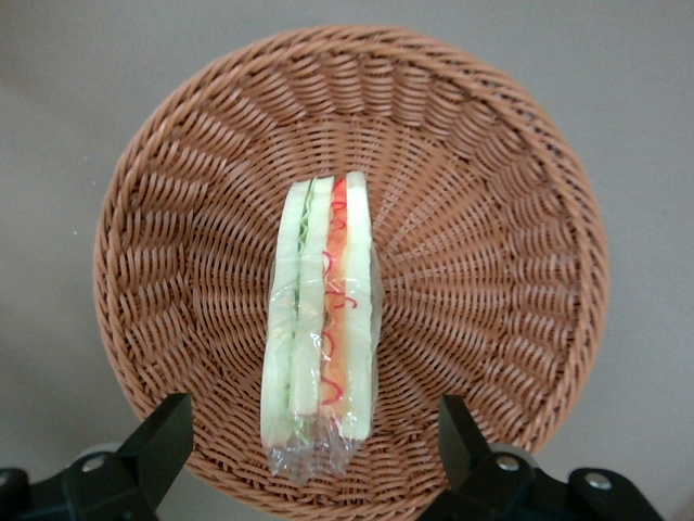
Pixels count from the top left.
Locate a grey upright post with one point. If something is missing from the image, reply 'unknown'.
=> unknown
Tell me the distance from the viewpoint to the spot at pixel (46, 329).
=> Maybe 312 millimetres.
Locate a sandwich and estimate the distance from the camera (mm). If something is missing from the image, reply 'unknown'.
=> (320, 326), 184 millimetres
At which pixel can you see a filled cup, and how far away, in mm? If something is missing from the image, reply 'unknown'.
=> unknown
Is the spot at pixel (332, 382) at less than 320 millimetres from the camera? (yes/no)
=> Yes.
